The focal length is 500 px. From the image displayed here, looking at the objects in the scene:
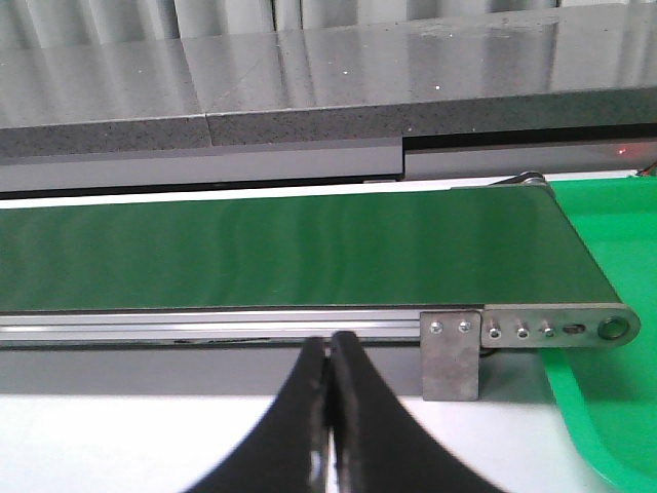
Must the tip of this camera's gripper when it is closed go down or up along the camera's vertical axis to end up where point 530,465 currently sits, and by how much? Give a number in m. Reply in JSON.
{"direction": "down", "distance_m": 0.092}

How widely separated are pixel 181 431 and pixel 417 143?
1.329 ft

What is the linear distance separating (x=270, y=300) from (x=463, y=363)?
11.9 cm

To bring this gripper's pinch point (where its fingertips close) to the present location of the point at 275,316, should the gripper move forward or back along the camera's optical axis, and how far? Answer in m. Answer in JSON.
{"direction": "forward", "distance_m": 0.182}

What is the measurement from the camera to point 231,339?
31.2cm

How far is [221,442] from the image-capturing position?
1.001 feet

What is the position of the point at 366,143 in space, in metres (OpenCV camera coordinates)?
(0.048, -0.106, 0.585)

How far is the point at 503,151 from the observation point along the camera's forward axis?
57.9 centimetres

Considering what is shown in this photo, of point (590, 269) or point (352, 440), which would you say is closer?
point (352, 440)

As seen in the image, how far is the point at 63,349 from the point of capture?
39.1 cm

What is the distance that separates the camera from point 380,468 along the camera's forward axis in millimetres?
65

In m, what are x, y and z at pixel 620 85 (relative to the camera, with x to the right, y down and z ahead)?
(0.303, -0.153, 0.523)

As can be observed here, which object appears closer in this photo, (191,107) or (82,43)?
(191,107)

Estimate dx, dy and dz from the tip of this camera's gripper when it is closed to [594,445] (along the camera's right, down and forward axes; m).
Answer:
(0.127, 0.070, 0.129)

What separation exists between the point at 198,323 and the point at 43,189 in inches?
18.06

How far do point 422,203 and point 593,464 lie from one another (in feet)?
0.688

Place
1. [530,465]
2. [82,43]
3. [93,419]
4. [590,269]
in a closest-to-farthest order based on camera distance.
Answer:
1. [530,465]
2. [590,269]
3. [93,419]
4. [82,43]

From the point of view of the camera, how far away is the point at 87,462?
0.300m

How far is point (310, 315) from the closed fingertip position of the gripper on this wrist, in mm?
180

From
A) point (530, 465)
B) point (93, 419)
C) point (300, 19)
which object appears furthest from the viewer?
point (300, 19)

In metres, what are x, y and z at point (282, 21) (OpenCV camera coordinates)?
(-0.092, -0.465, 1.107)

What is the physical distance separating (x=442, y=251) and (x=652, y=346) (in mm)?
151

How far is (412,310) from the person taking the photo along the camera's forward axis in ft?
0.943

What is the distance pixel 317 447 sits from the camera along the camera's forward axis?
2.80 inches

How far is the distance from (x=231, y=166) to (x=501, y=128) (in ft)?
1.022

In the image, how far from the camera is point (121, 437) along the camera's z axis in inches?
12.40
